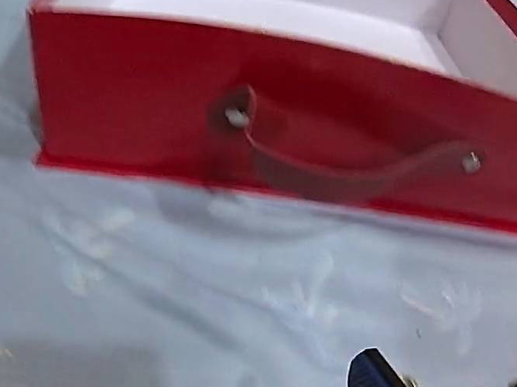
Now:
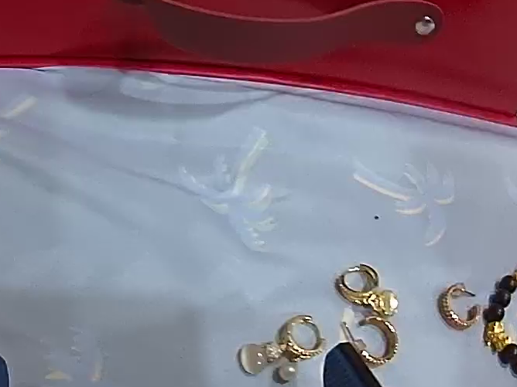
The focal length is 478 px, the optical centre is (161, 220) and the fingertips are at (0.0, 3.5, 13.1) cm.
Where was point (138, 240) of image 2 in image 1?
[230, 354]
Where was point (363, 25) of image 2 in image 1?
[420, 166]
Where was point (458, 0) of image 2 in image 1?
[502, 141]
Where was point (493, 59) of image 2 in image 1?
out of view
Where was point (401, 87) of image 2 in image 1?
[442, 208]
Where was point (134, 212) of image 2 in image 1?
[226, 330]
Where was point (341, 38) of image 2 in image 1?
[401, 178]
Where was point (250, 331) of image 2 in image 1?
out of view
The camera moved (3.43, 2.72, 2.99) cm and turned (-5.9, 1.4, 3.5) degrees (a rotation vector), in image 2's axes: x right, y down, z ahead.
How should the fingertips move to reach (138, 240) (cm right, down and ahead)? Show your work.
Match in image 1: (230, 354)
Lens distortion: small
With the camera's turn undone = (230, 354) rotated by (5.9, -1.4, -3.5) degrees = (223, 298)
Parallax in x = 223 - 138 = 85 px
Pixels from centre = 223 - 161 = 62 px
Depth = (focal length * move right - pixels from centre * move ahead) / parallax = (478 * 3.43 - 62 * 2.99) / 85 = (1639.54 - 185.38) / 85 = 1454.16 / 85 = 17.1 cm
Right of the camera = (x - centre x) * depth / focal length = (138 - 161) * 17.1 / 478 = -0.8 cm
Down from the camera = (y - centre y) * depth / focal length = (240 - 220) * 17.1 / 478 = 0.7 cm
Offset = (right, down, depth) - fingertips = (-0.8, 0.7, 17.1) - (0.0, 3.5, 13.1) = (-0.8, -2.8, 4.0) cm
Between the fingers? no
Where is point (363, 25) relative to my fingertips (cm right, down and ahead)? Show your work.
Match in image 1: (420, 166)
Lens distortion: too large to triangulate
Estimated depth ≈ 17.3 cm
Right of the camera ≈ 8.3 cm
Down from the camera ≈ -8.1 cm
Offset = (right, down, depth) - fingertips = (8.3, -8.1, 17.3) - (0.0, 3.5, 13.1) = (8.3, -11.6, 4.2) cm
Between the fingers? no
